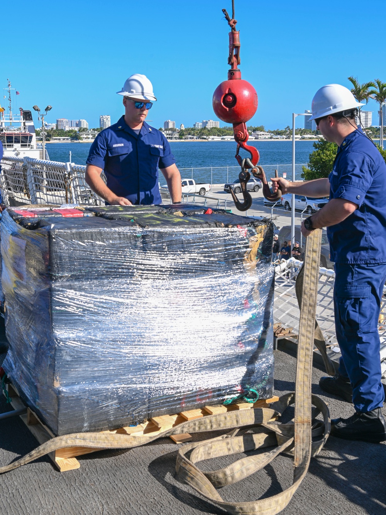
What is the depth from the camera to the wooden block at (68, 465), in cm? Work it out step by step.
Edges: (55, 464), (79, 464)
Actual size across the view ~ 13.5 cm
Apparent size = 79 - 55 = 24 px
Focal length ~ 510 px
Depth = focal length * actual size / apparent size = 510 * 13.5 / 24 = 286.9 cm
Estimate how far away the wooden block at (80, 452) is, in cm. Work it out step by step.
Edges: (54, 453), (105, 449)
Actual size across the view ~ 28.1 cm
Apparent size = sqrt((105 - 54)**2 + (453 - 449)**2) = 51 px
Depth = focal length * actual size / apparent size = 510 * 28.1 / 51 = 281.0 cm
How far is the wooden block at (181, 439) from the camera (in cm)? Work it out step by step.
Edges: (172, 439), (191, 436)
Actual size across the view ~ 12.2 cm
Apparent size = sqrt((191 - 172)**2 + (439 - 436)**2) = 19 px
Depth = focal length * actual size / apparent size = 510 * 12.2 / 19 = 327.5 cm
